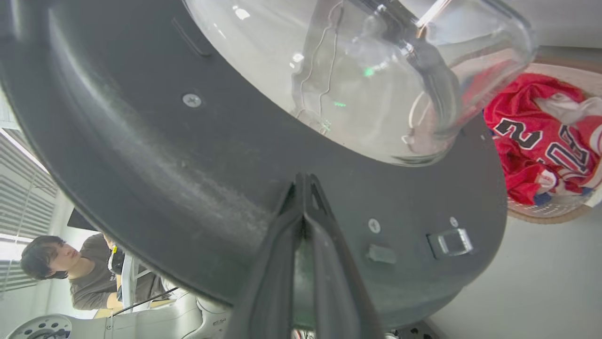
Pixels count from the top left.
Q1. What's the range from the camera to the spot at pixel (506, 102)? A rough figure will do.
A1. about 17 in

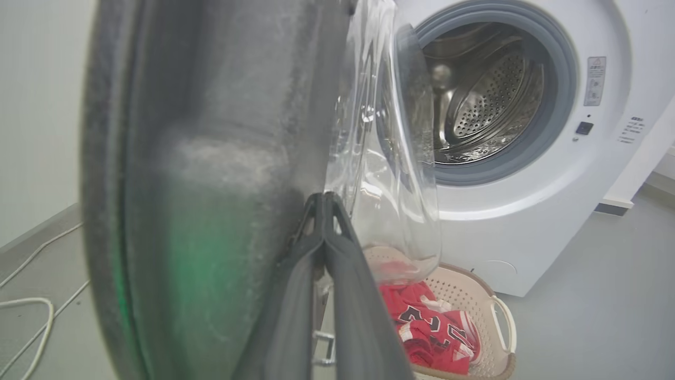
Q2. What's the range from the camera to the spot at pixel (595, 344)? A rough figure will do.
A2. about 24 in

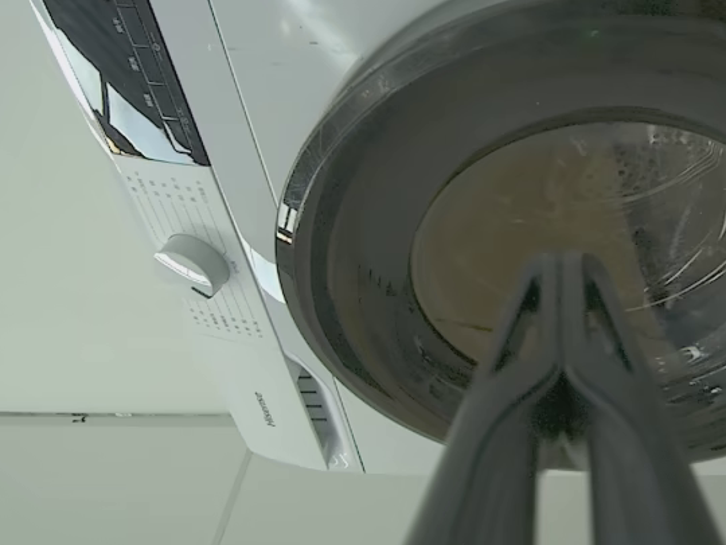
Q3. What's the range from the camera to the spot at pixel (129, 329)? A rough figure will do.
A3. about 57 in

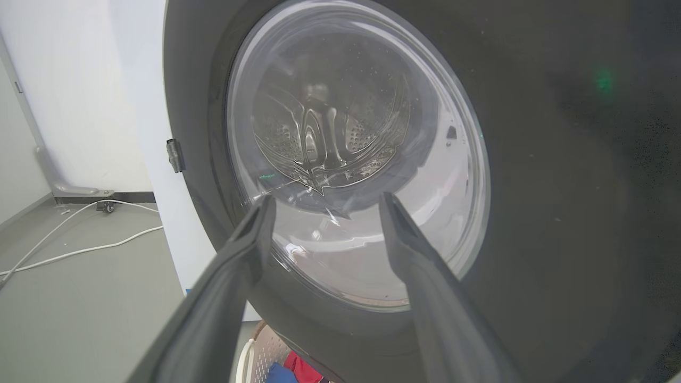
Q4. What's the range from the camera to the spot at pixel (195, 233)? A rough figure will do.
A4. about 18 in

